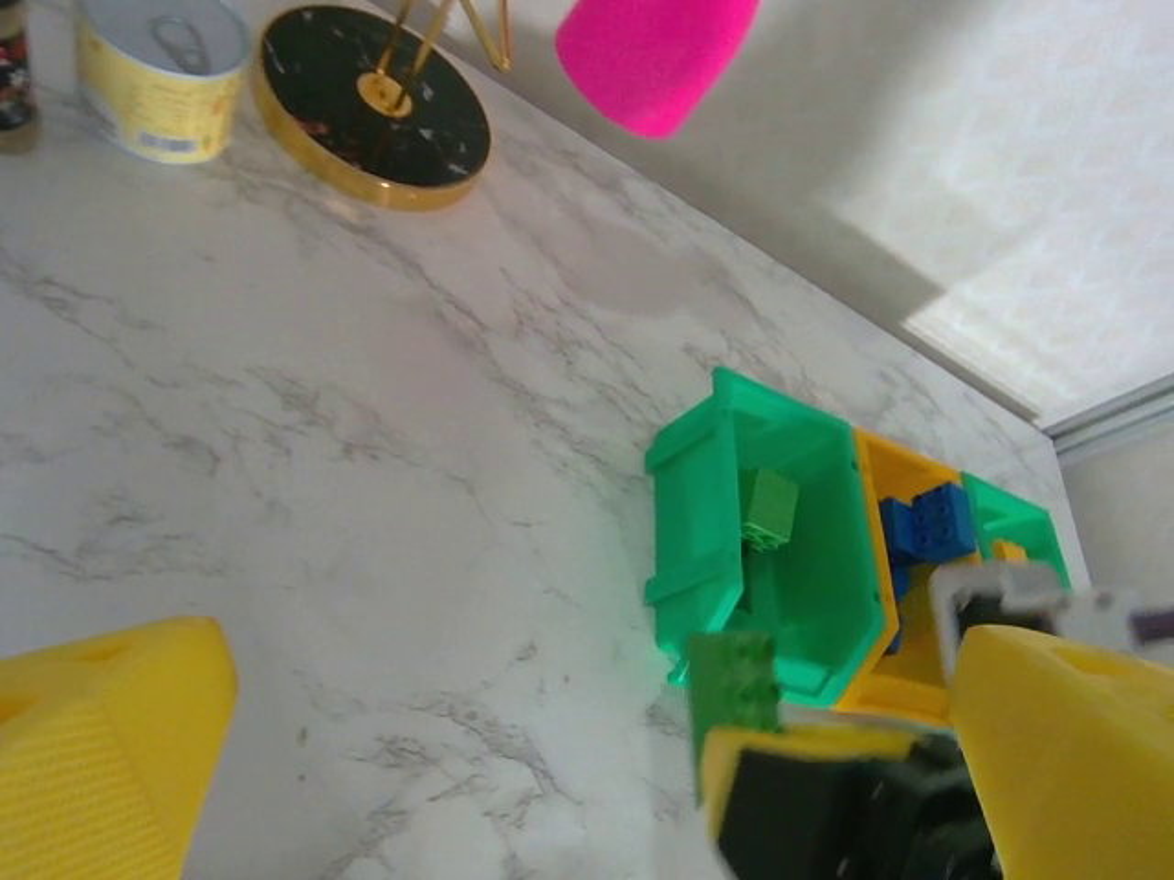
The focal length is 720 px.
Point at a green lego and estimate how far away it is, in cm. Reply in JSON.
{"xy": [767, 495], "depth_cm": 43.7}
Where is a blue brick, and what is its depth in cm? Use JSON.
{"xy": [943, 527], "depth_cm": 47.3}
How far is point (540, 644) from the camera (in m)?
0.38
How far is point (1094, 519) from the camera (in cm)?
82.6
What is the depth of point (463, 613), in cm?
36.7
